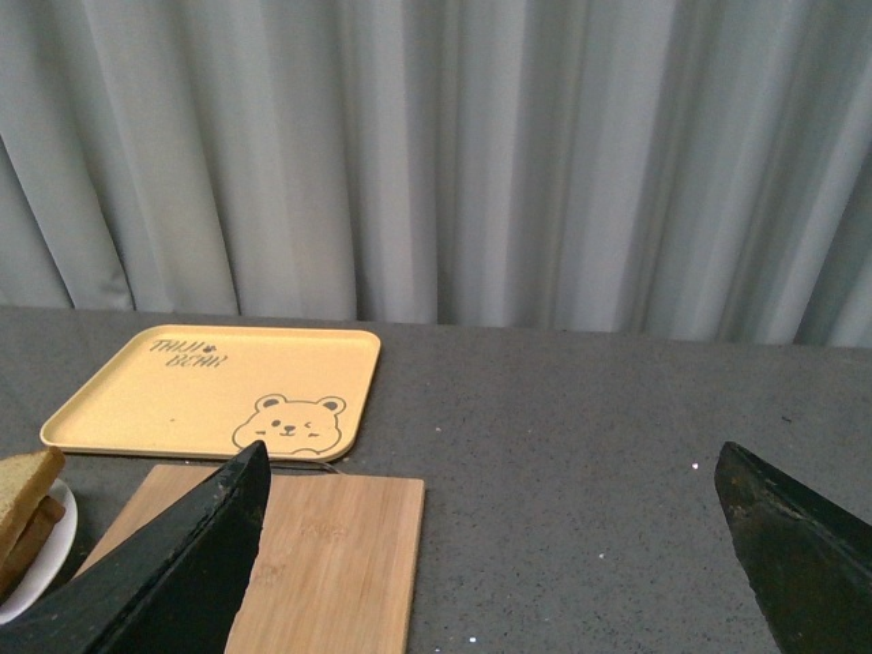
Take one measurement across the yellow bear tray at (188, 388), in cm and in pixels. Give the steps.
True size: about 31.1 cm
Opposite edges: (80, 388), (365, 396)
Size in pixels = sqrt((365 - 80)^2 + (396 - 388)^2) = 285 px
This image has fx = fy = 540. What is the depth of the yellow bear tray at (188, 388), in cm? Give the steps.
Depth = focal length * true size / size in pixels = 540 * 31.1 / 285 = 58.9 cm
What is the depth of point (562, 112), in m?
0.629
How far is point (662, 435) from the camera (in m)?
0.531
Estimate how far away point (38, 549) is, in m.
0.392
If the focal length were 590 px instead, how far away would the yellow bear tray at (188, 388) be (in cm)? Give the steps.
Depth = focal length * true size / size in pixels = 590 * 31.1 / 285 = 64.4 cm
